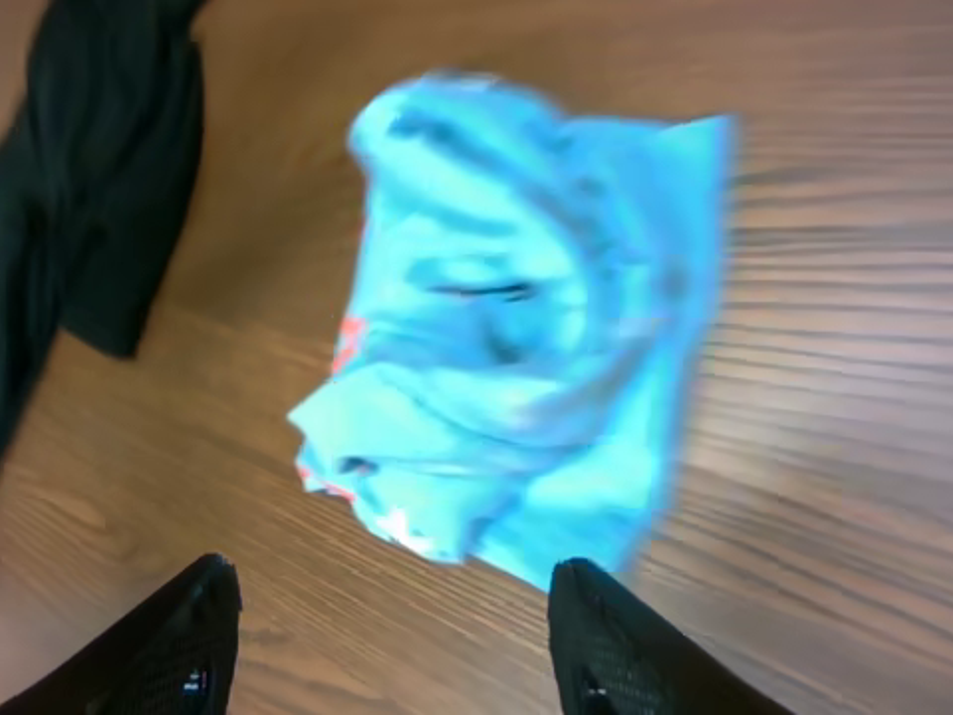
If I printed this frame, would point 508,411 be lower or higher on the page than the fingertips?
Point 508,411 is higher in the frame.
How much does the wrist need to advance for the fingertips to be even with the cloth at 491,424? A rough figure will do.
About 0.13 metres, forward only.
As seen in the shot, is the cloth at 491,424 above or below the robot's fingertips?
The cloth at 491,424 appears above the robot's fingertips in the shot.
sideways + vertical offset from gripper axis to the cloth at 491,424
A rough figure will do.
It's 0.04 metres to the right and 0.05 metres down.
